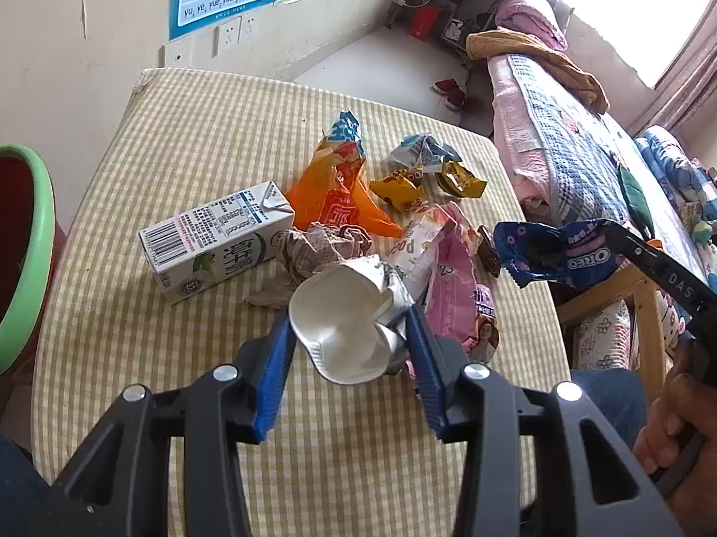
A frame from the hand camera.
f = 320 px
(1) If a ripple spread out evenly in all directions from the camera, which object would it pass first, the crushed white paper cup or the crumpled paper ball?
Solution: the crushed white paper cup
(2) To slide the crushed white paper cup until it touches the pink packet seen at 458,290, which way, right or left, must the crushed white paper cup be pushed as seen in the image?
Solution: right
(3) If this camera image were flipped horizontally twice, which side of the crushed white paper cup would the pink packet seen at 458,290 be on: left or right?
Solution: right
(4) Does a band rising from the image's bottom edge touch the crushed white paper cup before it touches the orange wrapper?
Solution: yes
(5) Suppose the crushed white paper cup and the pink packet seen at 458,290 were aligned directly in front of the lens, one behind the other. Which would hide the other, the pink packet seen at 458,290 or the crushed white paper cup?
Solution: the crushed white paper cup
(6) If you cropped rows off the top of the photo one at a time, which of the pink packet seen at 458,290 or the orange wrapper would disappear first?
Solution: the orange wrapper
